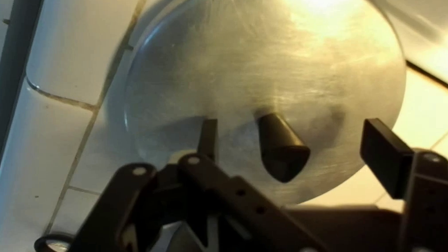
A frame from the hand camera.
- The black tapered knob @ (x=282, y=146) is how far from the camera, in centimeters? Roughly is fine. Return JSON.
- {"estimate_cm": 15}
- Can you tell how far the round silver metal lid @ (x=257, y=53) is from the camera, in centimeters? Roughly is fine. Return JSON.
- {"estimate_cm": 15}
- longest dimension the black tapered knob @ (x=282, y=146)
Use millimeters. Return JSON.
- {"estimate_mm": 32}
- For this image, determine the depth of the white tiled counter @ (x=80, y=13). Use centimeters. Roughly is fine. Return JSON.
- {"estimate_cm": 15}
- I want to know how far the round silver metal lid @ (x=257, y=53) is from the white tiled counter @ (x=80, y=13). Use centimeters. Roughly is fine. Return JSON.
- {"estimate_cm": 9}
